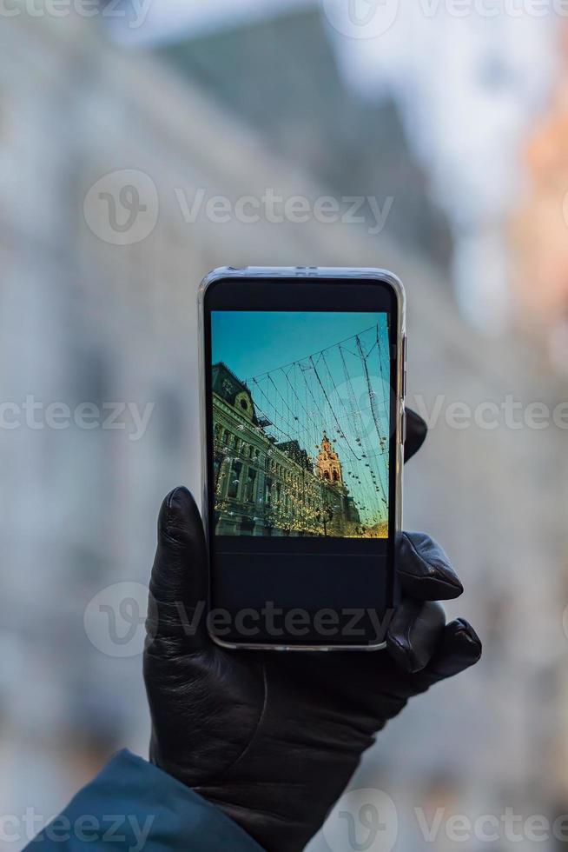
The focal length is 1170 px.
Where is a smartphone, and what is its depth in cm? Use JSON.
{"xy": [303, 455], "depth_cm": 46.2}
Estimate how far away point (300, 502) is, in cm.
46.3
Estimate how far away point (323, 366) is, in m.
0.458
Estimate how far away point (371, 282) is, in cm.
45.5
